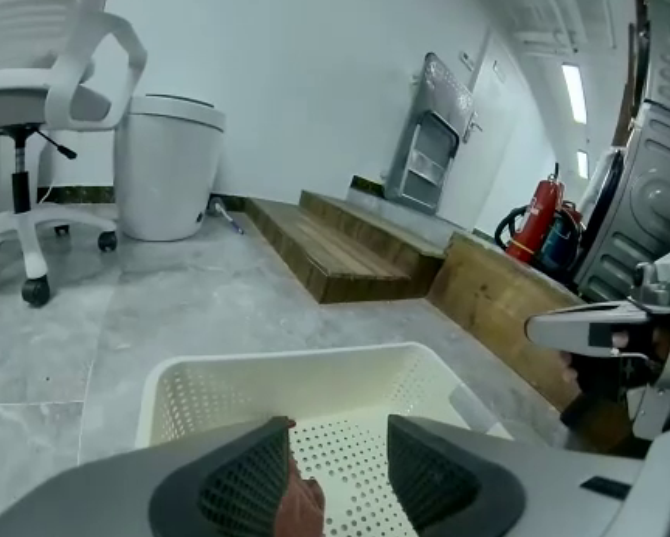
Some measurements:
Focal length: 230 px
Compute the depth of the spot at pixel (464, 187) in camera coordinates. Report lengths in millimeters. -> roughly 2396 millimeters
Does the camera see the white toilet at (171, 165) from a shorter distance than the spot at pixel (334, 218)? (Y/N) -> Y
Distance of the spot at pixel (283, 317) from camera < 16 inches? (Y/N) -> N
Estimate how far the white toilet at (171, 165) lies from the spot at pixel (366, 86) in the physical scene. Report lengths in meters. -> roughly 1.381 meters
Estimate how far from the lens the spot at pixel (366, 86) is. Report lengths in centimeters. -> roughly 139.3 centimeters
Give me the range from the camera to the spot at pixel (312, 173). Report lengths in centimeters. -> roughly 151.3 centimeters
